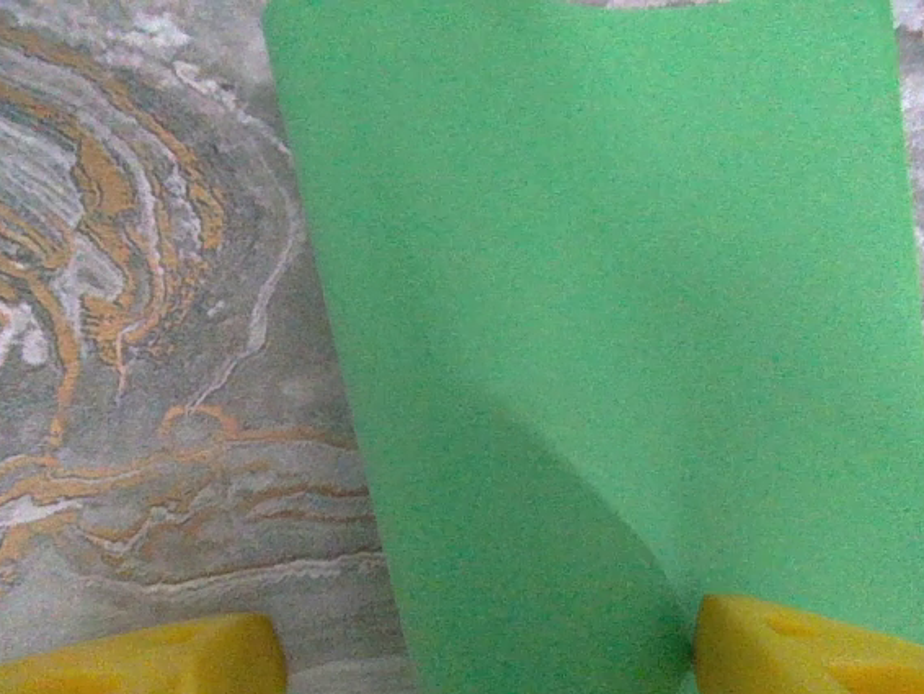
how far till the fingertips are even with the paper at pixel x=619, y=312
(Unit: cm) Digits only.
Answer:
1.6
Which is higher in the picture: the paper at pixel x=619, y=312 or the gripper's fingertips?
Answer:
the paper at pixel x=619, y=312
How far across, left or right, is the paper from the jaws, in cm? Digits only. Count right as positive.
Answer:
2.0
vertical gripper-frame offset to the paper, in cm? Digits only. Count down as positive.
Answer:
-4.3
